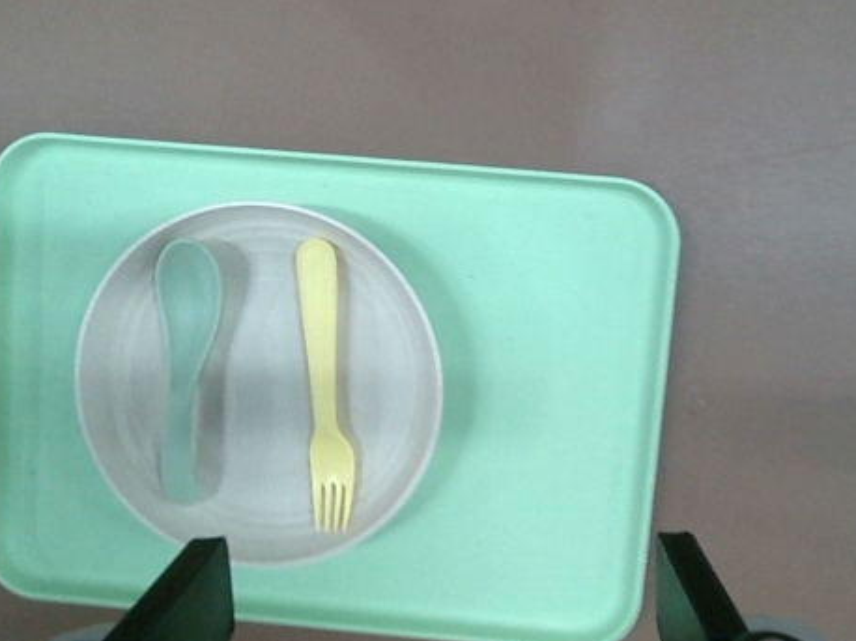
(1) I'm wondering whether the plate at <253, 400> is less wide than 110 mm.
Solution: no
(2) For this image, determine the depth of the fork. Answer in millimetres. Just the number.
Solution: 403
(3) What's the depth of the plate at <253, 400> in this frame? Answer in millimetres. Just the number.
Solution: 406
